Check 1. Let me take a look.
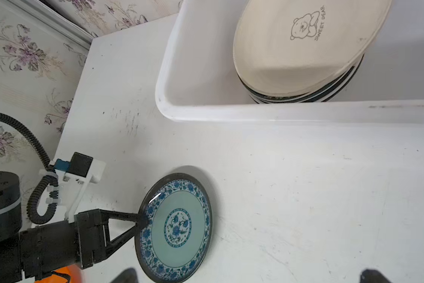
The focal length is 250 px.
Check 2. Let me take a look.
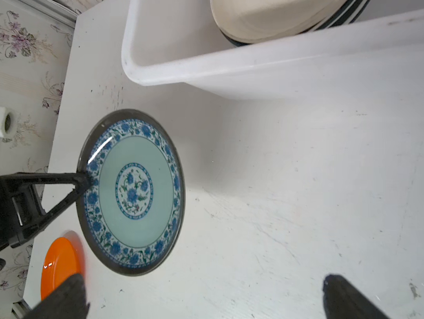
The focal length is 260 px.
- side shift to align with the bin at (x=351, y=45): 7.4 centimeters to the right
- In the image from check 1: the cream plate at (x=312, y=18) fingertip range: 29.7 centimeters
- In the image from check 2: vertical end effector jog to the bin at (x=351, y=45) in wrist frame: 6.7 centimeters up
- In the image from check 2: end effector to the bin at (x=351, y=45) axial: 7.0 centimeters
